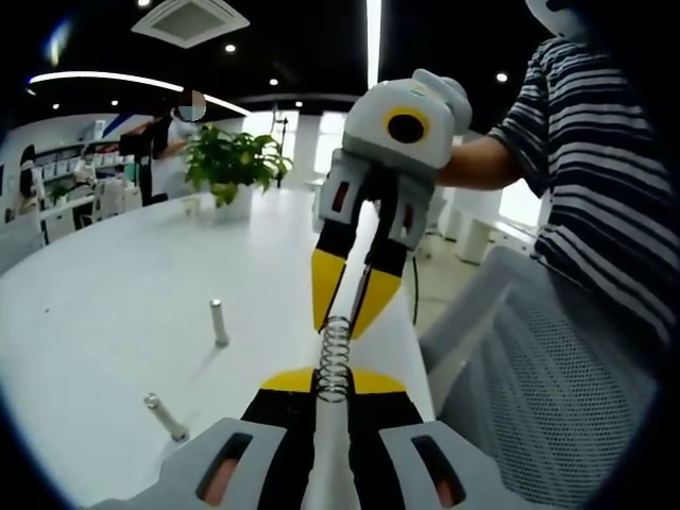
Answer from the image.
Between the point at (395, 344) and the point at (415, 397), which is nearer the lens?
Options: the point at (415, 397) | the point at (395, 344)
the point at (415, 397)
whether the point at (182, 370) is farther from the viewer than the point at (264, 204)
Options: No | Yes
No
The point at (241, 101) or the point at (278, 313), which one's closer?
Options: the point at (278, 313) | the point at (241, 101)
the point at (278, 313)
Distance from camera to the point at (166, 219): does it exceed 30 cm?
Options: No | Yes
Yes
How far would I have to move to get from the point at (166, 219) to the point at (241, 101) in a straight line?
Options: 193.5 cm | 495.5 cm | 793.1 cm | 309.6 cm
495.5 cm
